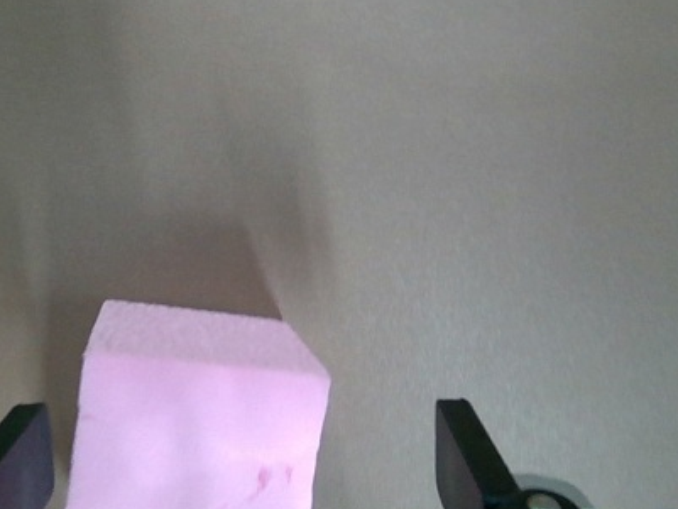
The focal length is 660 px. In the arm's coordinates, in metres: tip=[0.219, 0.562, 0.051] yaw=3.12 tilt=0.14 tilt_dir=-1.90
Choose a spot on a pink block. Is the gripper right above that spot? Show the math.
Pink block: pixel (203, 405)
Where the gripper would land: (245, 410)
Error right in the image ≈ -0.009 m
Error up in the image ≈ 0.003 m
Image right, in the arm's axes = (cos(yaw), sin(yaw)) = (cos(3.12), sin(3.12)) = (-1.000, 0.022)
Image up, in the arm's axes = (-sin(yaw), cos(yaw)) = (-0.022, -1.000)
Move = error right × image right + error up × image up = -0.009 × (-1.000, 0.022) + 0.003 × (-0.022, -1.000) = (0.009, -0.003) m
New position = tip + move = (0.219, 0.562) + (0.009, -0.003) = (0.228, 0.559) m
Length of the move = √(0.009² + (-0.003)²) = 0.009 m
Lined up (within 0.02 m)? 0.009 < 0.02, so yes
